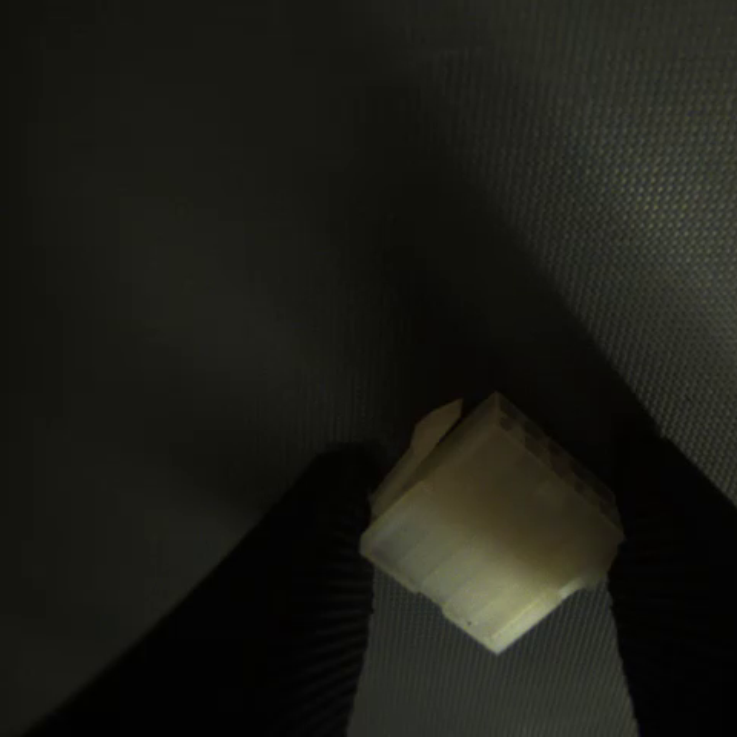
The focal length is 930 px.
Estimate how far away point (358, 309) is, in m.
0.121
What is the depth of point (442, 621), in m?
0.143
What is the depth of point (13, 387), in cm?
12.3
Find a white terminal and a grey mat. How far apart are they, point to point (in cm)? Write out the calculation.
White terminal: pixel (492, 538), depth ≈ 11.7 cm
Grey mat: pixel (688, 231), depth ≈ 11.8 cm
Gap across the image ≈ 4.6 cm
Depth gap = 11.8 − 11.7 = 0.1 cm
Straight-line distance = √(gap across the image² + depth gap²) = √(4.6² + 0.1²) = 4.6 cm
